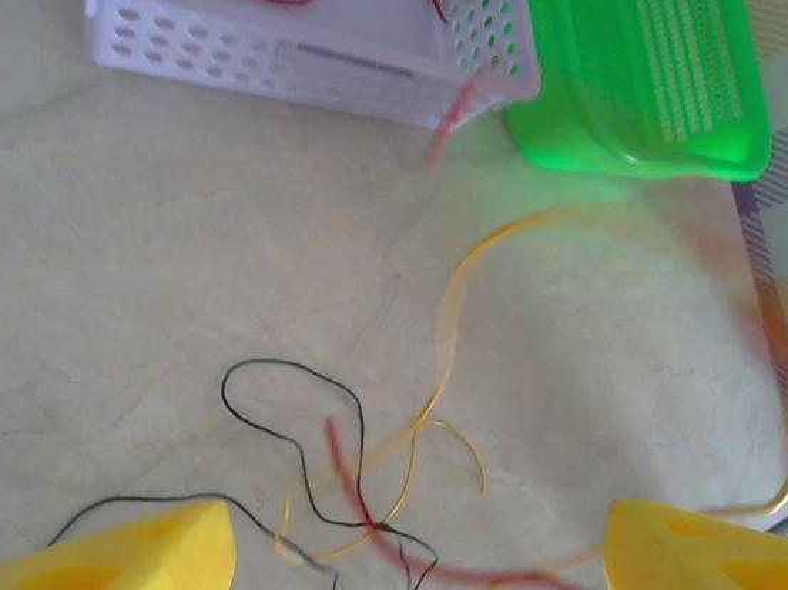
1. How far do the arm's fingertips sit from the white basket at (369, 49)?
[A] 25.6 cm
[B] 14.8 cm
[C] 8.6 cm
A
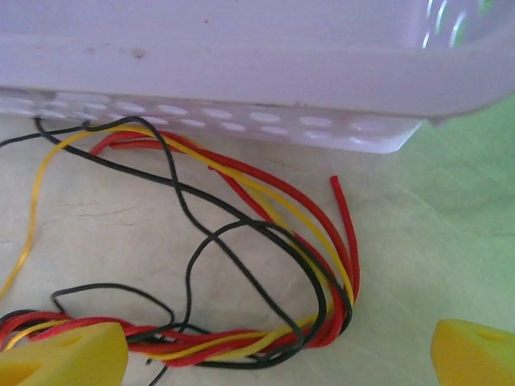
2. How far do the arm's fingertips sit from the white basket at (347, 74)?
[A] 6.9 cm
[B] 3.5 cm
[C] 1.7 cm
A
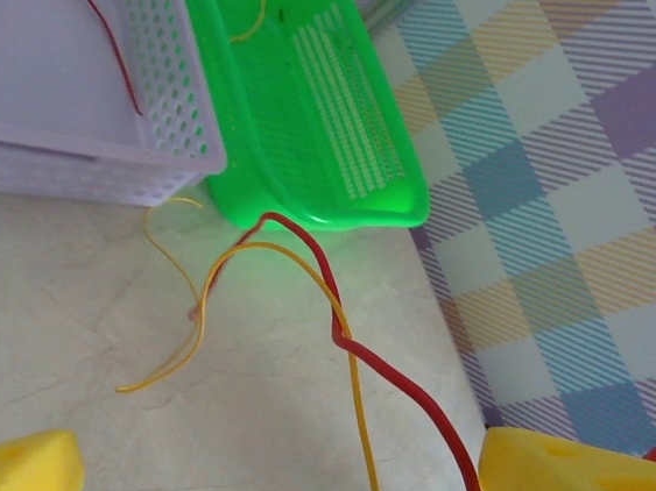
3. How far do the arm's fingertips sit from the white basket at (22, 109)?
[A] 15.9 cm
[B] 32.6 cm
B
